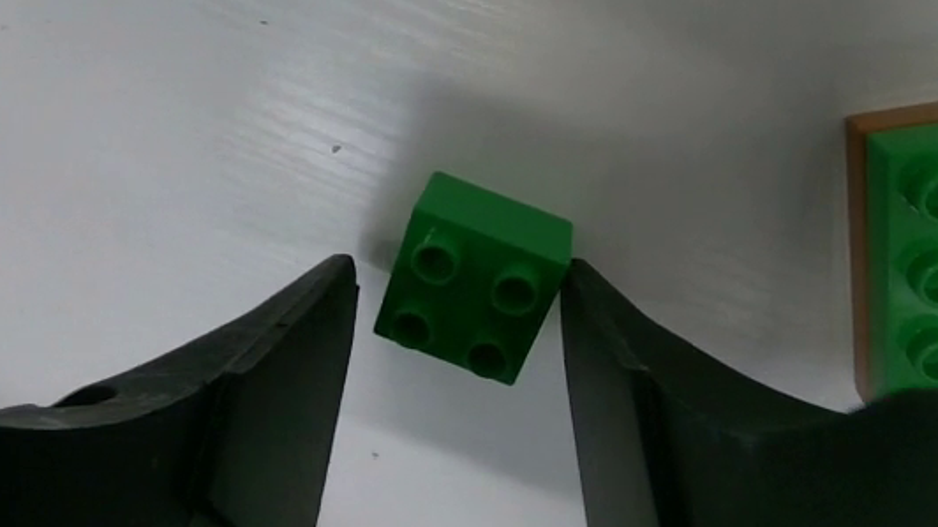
Question: width of the green lego at pixel (485, 259) in mm? Roughly is fine. Answer in a sentence.
Answer: The width across the green lego at pixel (485, 259) works out to 30 mm.

Question: Tell me how far into the scene the green lego at pixel (485, 259) sits, measured from the camera. Answer in mm. Roughly is fine. Answer in a sentence.
Answer: Seen from the camera, the green lego at pixel (485, 259) lies at a depth of 130 mm.

